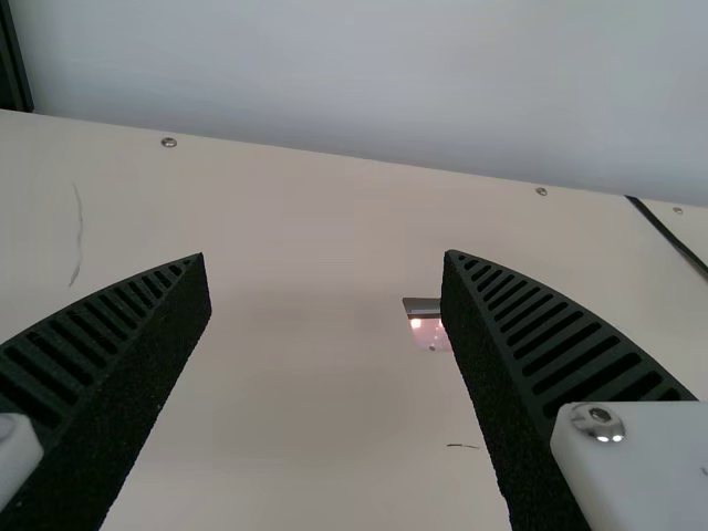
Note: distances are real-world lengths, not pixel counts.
The distance of pixel (381, 336) from pixel (49, 505) is about 26 cm.
In the comparison between pixel (703, 209) and pixel (210, 470), the closer to the camera is pixel (210, 470).
The photo places pixel (232, 65) at a depth of 43 cm.
Of pixel (381, 336) and pixel (372, 44), the more distant from the viewpoint is pixel (372, 44).
Of pixel (49, 505) and pixel (19, 269), the one sitting further away is pixel (19, 269).
The distance separating pixel (703, 209) and pixel (372, 44) is roughly 58 cm.
